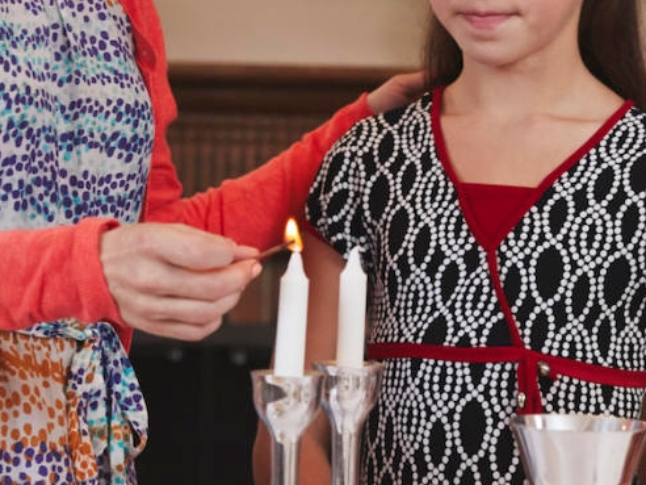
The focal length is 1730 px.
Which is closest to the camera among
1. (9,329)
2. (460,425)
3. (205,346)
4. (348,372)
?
(348,372)

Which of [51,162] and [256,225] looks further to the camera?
[256,225]

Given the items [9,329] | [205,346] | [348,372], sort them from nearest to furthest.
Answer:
[348,372] → [9,329] → [205,346]

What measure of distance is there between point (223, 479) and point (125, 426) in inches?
61.0

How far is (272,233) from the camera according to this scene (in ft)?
5.51

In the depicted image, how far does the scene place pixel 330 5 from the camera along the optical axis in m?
3.14

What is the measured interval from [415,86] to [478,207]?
0.21 m

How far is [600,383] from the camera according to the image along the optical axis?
4.98 feet

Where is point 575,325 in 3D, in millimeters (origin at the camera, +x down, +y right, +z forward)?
(74, 222, 1523)

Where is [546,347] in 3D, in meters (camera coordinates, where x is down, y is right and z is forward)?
(0.09, 0.20, 1.52)

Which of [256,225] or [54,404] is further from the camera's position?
[256,225]

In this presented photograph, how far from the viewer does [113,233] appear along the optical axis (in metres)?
1.12

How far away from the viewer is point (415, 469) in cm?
155

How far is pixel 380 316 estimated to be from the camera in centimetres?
162

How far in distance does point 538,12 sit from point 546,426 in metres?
0.58

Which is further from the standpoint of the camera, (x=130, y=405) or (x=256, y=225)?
(x=256, y=225)

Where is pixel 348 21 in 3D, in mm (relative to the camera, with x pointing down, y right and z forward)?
(-401, 46, 3153)

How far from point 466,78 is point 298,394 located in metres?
0.68

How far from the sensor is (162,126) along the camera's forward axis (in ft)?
5.05

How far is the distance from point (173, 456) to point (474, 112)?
1.43 m

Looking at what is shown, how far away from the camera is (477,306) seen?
1.54 meters

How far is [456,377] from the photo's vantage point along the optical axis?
60.5 inches

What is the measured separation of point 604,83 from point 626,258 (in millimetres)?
228
